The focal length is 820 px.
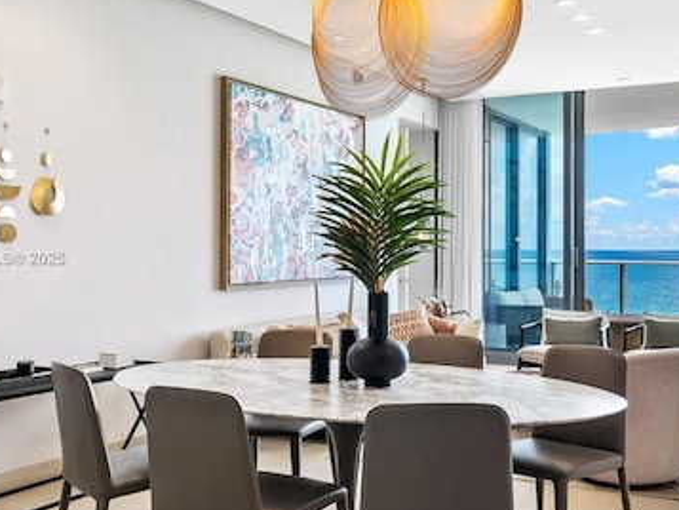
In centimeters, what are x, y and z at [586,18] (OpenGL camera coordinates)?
(166, 159, -534)

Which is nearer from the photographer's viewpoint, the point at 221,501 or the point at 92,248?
the point at 221,501

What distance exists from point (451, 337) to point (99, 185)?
2241 millimetres

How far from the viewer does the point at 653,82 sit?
735cm

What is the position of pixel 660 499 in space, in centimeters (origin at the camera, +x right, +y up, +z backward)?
(156, -119, -382)

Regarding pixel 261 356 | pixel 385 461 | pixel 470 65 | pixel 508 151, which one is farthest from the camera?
pixel 508 151

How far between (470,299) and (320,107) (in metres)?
3.03

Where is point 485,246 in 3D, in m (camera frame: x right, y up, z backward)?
(1.58, 0.09, -8.66)

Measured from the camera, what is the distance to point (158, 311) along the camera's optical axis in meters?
5.17

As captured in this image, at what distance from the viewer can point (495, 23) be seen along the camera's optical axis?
287 cm

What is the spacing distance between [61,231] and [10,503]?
1391mm

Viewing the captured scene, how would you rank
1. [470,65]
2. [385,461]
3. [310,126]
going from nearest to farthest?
[385,461] < [470,65] < [310,126]

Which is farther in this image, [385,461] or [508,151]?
[508,151]

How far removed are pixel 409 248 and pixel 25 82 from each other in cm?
236

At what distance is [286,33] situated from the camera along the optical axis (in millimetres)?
6038

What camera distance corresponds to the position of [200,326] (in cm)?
550

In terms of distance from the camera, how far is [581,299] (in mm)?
8186

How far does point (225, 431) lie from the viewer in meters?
2.33

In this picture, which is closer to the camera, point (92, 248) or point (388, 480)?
point (388, 480)

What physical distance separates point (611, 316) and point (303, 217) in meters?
2.86

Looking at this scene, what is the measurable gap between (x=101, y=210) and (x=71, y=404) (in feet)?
7.04

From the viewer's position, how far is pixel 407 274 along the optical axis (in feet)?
28.6

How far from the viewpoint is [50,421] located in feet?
14.8
